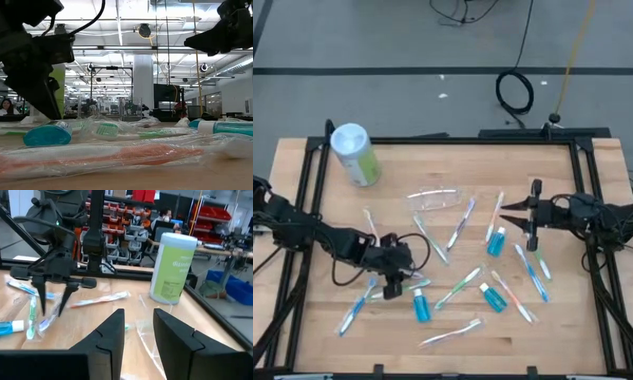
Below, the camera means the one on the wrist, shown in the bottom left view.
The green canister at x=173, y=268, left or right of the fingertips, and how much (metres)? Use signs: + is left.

-0.140

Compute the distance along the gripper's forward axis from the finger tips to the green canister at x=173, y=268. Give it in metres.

0.397

